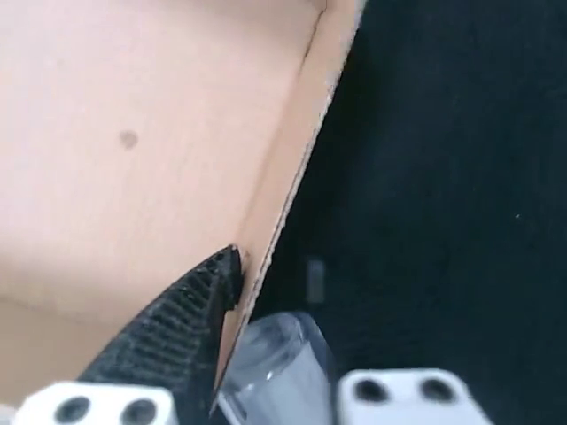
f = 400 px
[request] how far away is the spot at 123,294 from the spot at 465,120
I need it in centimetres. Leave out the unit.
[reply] 15.3
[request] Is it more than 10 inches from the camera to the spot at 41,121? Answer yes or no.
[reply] No
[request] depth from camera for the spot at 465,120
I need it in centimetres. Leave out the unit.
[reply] 16.8
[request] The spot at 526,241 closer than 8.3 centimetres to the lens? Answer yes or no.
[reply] No
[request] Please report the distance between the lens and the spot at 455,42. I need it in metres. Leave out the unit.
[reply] 0.166
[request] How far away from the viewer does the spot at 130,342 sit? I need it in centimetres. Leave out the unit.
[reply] 9.1
